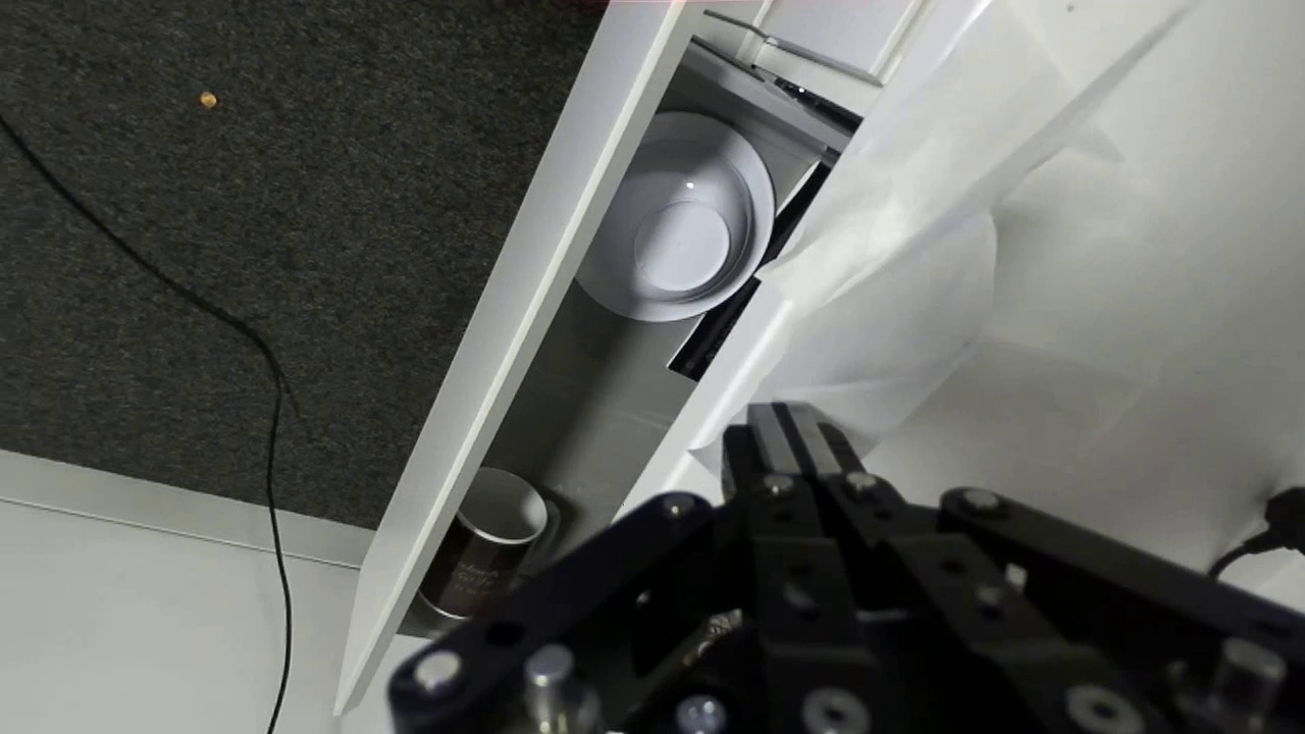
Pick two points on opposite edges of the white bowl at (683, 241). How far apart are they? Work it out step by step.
Real span ≈ 15.9 cm
Opposite edges: (641, 319), (735, 132)
Span in the image = √((735 − 641)² + (319 − 132)²) = 209 px
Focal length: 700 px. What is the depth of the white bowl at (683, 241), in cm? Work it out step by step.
Depth = focal length × real span / span in the image = 700 × 15.9 / 209 = 53.3 cm
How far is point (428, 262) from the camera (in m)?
1.249
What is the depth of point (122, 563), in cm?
123.4
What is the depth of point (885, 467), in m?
0.436
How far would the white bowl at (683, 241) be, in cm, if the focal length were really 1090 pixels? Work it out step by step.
Depth = focal length × real span / span in the image = 1090 × 15.9 / 209 = 82.9 cm
